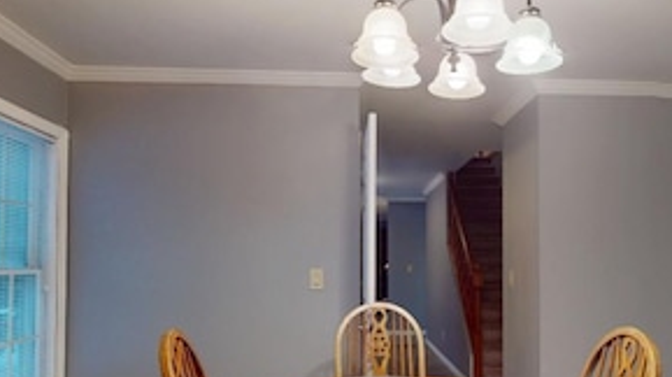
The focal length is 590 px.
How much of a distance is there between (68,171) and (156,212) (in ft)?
1.70

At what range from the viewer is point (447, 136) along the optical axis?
16.6ft

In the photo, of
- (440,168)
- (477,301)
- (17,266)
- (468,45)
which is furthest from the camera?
(440,168)

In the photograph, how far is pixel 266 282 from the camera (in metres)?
3.37

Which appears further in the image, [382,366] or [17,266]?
[17,266]

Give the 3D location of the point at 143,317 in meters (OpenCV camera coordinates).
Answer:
(-1.05, 0.73, 3.36)

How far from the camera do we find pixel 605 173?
3406 millimetres

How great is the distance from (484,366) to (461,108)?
2.36 metres

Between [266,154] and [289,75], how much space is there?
46cm

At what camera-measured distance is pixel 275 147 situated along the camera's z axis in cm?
348

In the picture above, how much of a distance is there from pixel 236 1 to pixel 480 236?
4241 millimetres

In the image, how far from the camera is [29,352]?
10.5 ft

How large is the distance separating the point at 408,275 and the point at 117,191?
640 centimetres

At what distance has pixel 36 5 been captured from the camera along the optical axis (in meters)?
2.72

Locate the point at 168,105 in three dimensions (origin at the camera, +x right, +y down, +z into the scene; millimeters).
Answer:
(-915, -442, 3516)

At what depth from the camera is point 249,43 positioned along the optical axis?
9.97 feet

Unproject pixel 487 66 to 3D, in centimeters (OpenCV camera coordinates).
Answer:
(84, -65, 325)

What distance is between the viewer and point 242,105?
138 inches

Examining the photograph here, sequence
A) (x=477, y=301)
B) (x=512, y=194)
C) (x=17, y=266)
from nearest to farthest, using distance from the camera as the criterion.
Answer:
(x=17, y=266) < (x=512, y=194) < (x=477, y=301)

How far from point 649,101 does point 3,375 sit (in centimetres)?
380

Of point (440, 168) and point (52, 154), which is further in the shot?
point (440, 168)

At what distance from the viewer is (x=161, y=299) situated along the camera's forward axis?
11.1 feet

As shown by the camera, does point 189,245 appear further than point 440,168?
No
